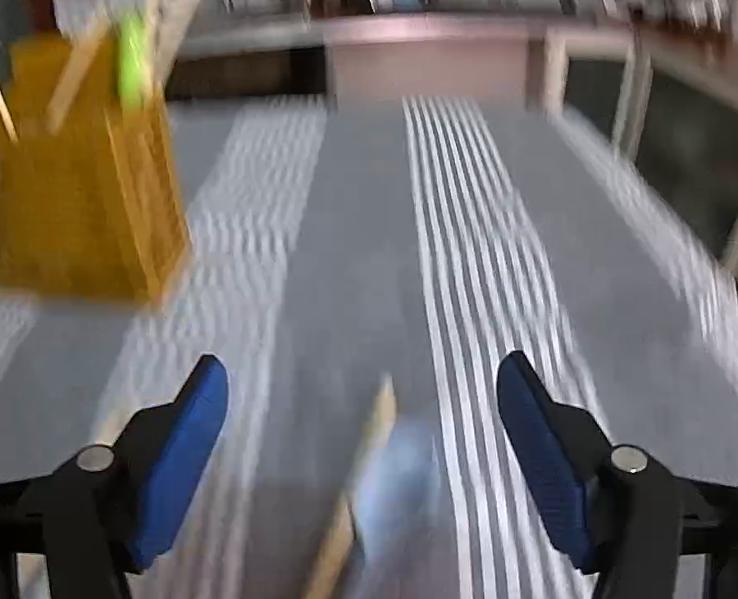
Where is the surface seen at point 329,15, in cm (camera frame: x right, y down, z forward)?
(-9.3, -66.4, 105.2)

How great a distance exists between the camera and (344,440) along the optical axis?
24.2 centimetres

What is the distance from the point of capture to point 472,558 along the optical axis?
19.3 cm

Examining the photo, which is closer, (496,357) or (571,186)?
(496,357)

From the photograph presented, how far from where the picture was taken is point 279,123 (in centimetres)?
52.8

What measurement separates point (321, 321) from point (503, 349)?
10.9cm

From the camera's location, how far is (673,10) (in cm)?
123.0

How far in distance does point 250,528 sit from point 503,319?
18.6cm

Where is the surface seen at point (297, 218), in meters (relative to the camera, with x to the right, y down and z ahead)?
(-0.056, -0.063, 0.387)

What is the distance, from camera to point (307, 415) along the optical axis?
254mm

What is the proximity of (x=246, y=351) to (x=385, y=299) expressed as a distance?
9.2 cm

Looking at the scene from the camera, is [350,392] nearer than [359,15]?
Yes

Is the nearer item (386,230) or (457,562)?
(457,562)

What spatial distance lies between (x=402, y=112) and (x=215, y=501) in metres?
0.469

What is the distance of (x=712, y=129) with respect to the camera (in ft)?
3.391

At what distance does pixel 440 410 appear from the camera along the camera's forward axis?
0.832 ft

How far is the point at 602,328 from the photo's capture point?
0.287 metres

